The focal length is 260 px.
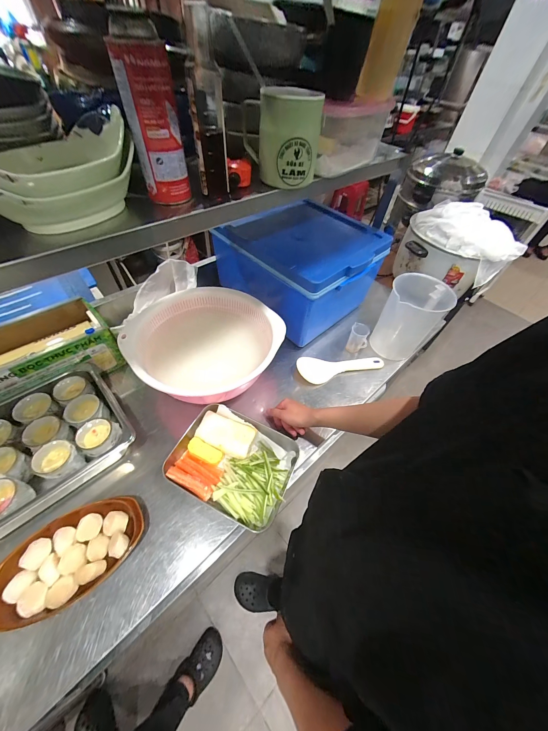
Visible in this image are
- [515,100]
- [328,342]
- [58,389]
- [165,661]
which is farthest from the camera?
[515,100]

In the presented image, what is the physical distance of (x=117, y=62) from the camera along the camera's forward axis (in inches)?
11.52

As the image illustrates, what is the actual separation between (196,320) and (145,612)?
0.626 m

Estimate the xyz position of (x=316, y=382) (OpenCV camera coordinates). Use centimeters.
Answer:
(12.3, 4.8, 73.7)

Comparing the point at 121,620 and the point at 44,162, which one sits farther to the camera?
the point at 121,620

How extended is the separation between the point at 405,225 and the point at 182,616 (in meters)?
2.075

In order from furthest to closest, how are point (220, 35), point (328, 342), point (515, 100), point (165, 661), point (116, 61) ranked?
point (515, 100) > point (165, 661) > point (328, 342) > point (220, 35) > point (116, 61)

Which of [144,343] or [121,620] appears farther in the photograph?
[144,343]

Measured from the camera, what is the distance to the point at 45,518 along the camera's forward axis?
535 mm

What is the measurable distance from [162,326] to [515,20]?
2240 millimetres

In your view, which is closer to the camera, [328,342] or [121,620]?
[121,620]

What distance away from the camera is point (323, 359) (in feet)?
2.595

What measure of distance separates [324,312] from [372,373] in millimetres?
294

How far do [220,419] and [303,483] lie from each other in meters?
0.994

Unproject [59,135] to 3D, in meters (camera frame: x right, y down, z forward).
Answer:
(-0.356, -0.383, 0.427)

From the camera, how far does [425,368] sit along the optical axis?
214.7 centimetres

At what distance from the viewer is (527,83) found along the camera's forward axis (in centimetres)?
145.2

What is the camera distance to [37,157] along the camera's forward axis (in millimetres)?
350

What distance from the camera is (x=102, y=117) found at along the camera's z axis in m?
0.352

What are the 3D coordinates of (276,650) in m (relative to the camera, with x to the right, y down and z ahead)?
(0.004, 0.516, 0.466)

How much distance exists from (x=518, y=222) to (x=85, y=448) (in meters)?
2.902

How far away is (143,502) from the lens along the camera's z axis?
52.7 cm

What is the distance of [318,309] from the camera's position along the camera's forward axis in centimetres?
92.6
